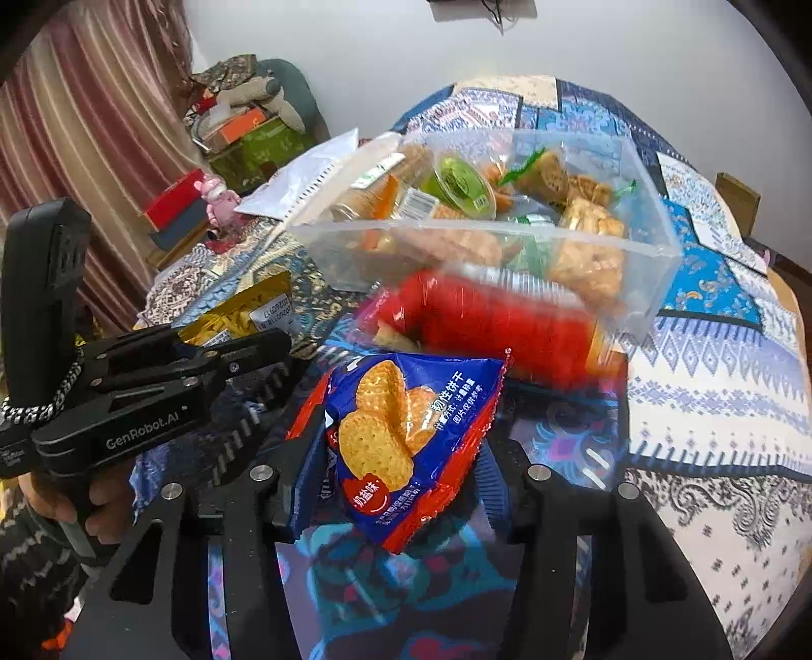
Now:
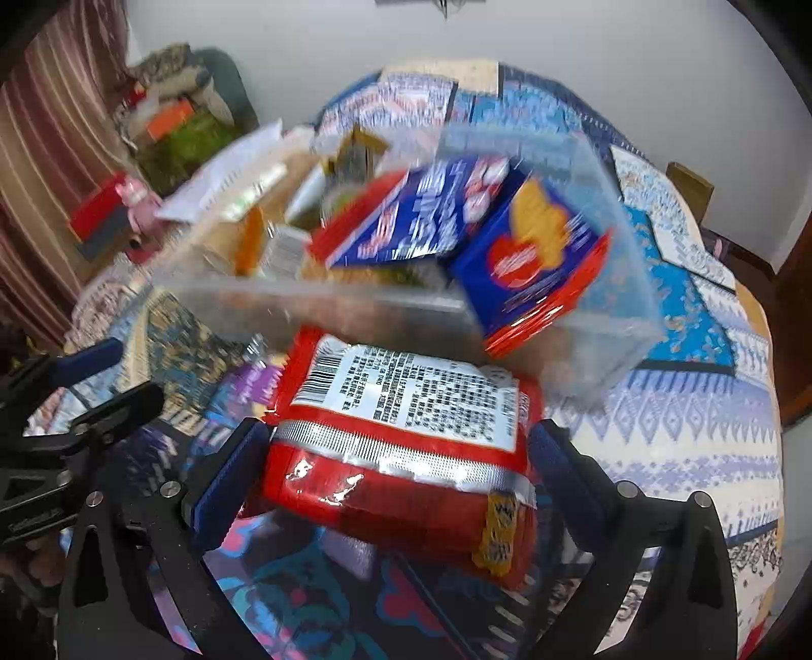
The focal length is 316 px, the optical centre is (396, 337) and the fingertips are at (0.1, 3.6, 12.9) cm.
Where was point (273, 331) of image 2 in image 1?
[393, 273]
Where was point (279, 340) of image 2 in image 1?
[397, 279]
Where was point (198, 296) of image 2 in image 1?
[329, 242]
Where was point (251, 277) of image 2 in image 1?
[389, 219]
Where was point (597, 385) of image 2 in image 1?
[644, 315]
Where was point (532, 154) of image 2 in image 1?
[589, 158]
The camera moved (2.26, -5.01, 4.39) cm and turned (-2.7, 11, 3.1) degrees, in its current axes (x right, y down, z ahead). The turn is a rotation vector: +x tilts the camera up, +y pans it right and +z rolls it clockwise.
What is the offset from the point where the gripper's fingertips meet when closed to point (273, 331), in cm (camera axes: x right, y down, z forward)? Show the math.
Same point in image 1: (393, 273)
Lens distortion: small
Without the rotation = (393, 273) rotated by (2.7, -11, -3.1) degrees = (327, 258)
Parallax in y = 258 - 331 = -73 px
Pixels from centre = 258 - 337 = -79 px
Depth = (focal length * move down - pixels from centre * move ahead) / parallax = (316 * (-5.01) - (-79) * 4.39) / (-73) = (-1583.16 - (-346.81)) / (-73) = -1236.35 / (-73) = 16.9 cm
Right of the camera: about -7.0 cm
Down from the camera: about -0.3 cm
Offset = (right, down, depth) - fingertips = (-7.0, -0.3, 16.9) - (0.1, 3.6, 12.9) = (-7.1, -3.9, 4.0) cm
Is that point where the fingertips would close? no
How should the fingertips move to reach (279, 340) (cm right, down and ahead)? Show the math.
Same point in image 1: (397, 279)
Lens distortion: small
Without the rotation = (397, 279) rotated by (2.7, -11, -3.1) degrees = (332, 264)
Parallax in y = 264 - 340 = -76 px
Pixels from centre = 264 - 337 = -73 px
Depth = (focal length * move down - pixels from centre * move ahead) / parallax = (316 * (-5.01) - (-73) * 4.39) / (-76) = (-1583.16 - (-320.47)) / (-76) = -1262.69 / (-76) = 16.6 cm
Right of the camera: about -6.5 cm
Down from the camera: about 0.2 cm
Offset = (right, down, depth) - fingertips = (-6.5, 0.2, 16.6) - (0.1, 3.6, 12.9) = (-6.6, -3.4, 3.7) cm
Is that point where the fingertips would close? no
